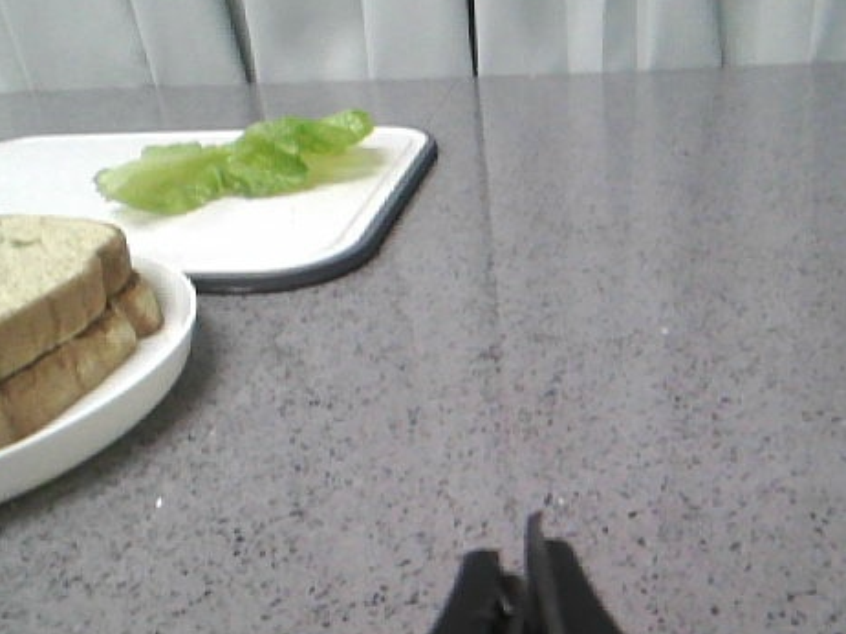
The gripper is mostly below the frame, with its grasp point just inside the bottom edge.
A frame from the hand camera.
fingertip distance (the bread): 24cm
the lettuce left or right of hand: left
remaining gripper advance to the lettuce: 40cm
